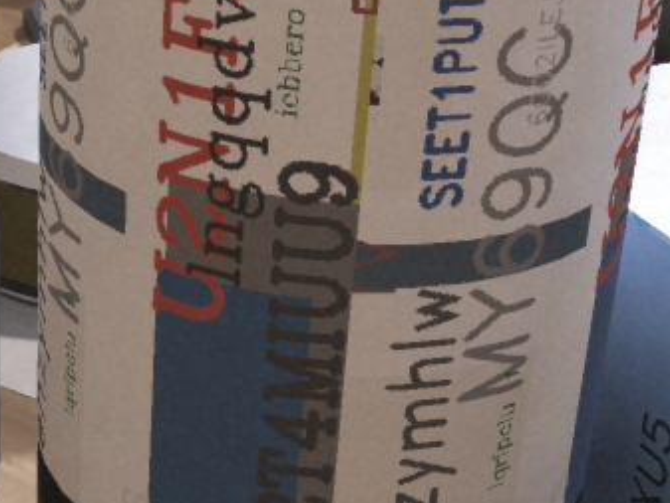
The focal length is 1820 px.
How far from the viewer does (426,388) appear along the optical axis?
0.24 meters

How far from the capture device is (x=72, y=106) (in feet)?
0.79

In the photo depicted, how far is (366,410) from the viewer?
242mm

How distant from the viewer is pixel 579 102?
23.3 centimetres

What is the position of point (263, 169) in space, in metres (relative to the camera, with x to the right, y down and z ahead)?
(-0.009, -0.010, 0.226)

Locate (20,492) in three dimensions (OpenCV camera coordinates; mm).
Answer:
(-58, 45, 339)

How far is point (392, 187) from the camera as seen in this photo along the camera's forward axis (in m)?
0.23

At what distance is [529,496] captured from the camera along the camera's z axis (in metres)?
0.26

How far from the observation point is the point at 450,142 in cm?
22.5

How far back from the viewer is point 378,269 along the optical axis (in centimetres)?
23.2

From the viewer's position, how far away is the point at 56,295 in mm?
260
